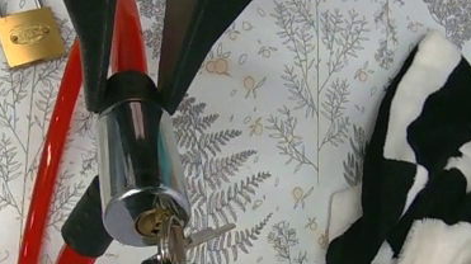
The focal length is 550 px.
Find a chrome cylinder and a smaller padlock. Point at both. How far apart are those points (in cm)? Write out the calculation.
Chrome cylinder: pixel (139, 165), depth ≈ 15.1 cm
Smaller padlock: pixel (27, 31), depth ≈ 33.9 cm
Gap in the image plane ≈ 12.8 cm
Depth gap = 33.9 − 15.1 = 18.8 cm
Total distance = √(gap in the image plane² + depth gap²) = √(12.8² + 18.8²) = 22.7 cm
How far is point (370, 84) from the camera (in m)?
0.426
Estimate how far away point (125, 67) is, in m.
0.188
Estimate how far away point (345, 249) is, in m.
0.379
